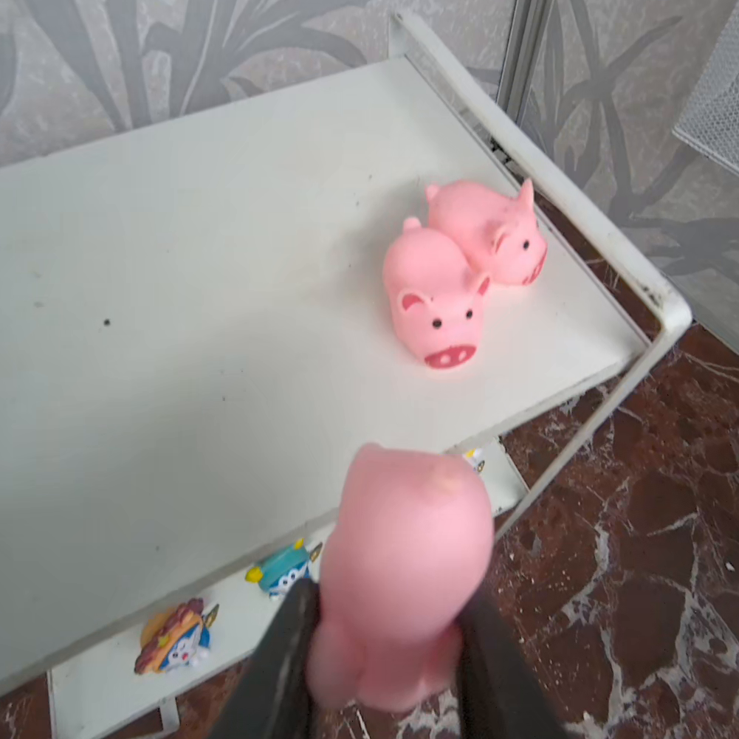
I'd like to know which is nearer the camera: the toy pig located at 413,537 or the pink pig located at 437,291. the toy pig
From this photo, how wide is the pink pig located at 437,291 (metres)? 0.038 meters
Not the length, the width: how wide is the toy pig located at 413,537 (metres)? 0.024 meters
